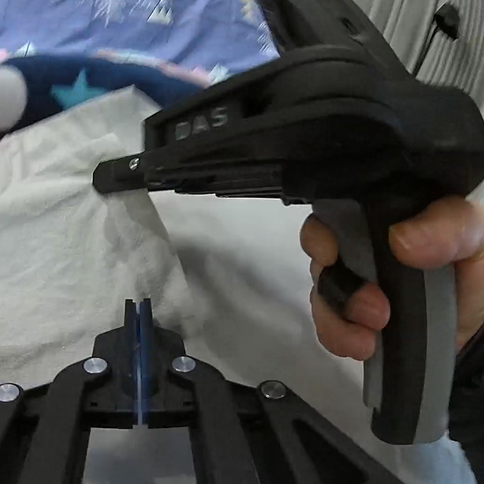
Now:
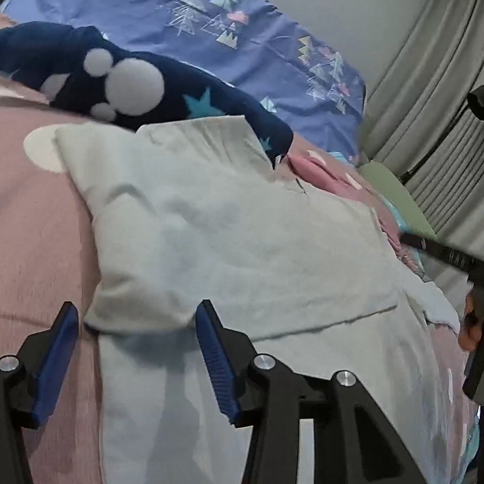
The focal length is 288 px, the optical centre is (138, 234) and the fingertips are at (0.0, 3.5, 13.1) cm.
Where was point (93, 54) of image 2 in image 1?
out of view
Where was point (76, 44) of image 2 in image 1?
out of view
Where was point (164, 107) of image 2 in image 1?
[31, 110]
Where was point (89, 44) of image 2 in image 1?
out of view
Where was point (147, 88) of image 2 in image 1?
[7, 97]
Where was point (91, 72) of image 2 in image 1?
out of view
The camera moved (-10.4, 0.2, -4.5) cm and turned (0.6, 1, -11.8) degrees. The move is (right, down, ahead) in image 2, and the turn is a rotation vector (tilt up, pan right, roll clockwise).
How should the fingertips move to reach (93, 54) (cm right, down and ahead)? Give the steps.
Match in image 1: out of view, so can't triangulate
Estimated depth ≈ 24.0 cm
Right of the camera ≈ -4.4 cm
Down from the camera ≈ -17.6 cm
Offset = (right, down, depth) - fingertips = (-4.4, -17.6, 24.0) - (0.0, 3.5, 13.1) = (-4.4, -21.1, 10.9) cm
If I closed now, would that point be between the fingertips? no
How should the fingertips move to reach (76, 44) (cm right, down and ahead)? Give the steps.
Match in image 1: out of view, so can't triangulate
Estimated depth ≈ 23.3 cm
Right of the camera ≈ -6.1 cm
Down from the camera ≈ -18.6 cm
Offset = (right, down, depth) - fingertips = (-6.1, -18.6, 23.3) - (0.0, 3.5, 13.1) = (-6.1, -22.1, 10.2) cm
If I closed now, would that point be between the fingertips? no
